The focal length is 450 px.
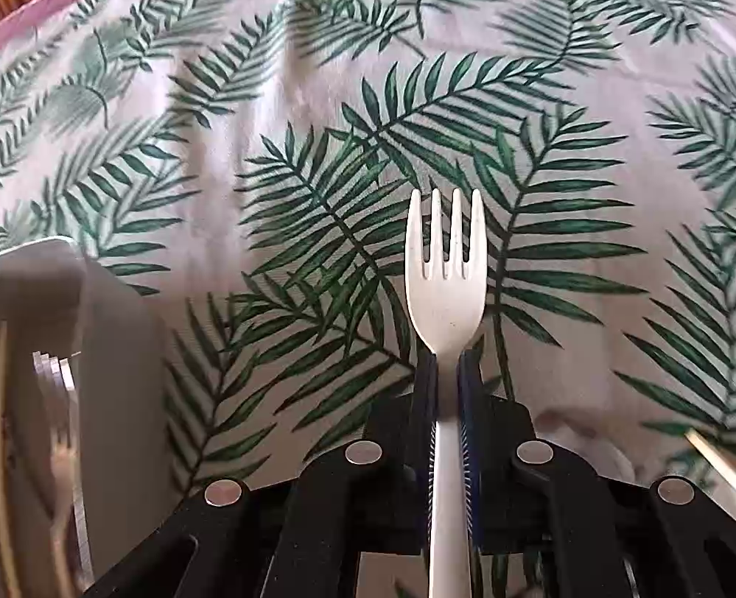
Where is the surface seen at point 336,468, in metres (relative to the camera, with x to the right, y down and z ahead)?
(-0.006, 0.030, 0.078)

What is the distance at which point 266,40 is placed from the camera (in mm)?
250

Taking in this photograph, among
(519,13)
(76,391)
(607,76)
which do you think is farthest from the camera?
(519,13)

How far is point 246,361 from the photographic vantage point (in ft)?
0.552

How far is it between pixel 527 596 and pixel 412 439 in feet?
0.295

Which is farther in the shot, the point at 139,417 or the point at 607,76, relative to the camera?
the point at 607,76

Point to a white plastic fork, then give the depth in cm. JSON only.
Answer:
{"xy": [446, 315], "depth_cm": 13.9}

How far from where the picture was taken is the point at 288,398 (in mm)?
161

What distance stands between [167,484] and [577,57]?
288 millimetres

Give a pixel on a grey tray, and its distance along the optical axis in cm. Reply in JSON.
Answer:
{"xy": [117, 339], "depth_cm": 14.1}

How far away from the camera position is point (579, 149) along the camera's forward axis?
7.15 inches

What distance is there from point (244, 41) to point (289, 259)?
17.2 centimetres

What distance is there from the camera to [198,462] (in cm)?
15.6

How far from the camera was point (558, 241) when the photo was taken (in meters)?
0.167

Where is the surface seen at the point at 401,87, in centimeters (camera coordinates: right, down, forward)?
(1.5, -10.8, 21.4)

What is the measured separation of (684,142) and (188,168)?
0.830 feet

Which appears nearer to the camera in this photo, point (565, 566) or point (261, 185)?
point (565, 566)

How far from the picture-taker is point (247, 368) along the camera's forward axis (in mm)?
167

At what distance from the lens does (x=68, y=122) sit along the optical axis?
0.845ft
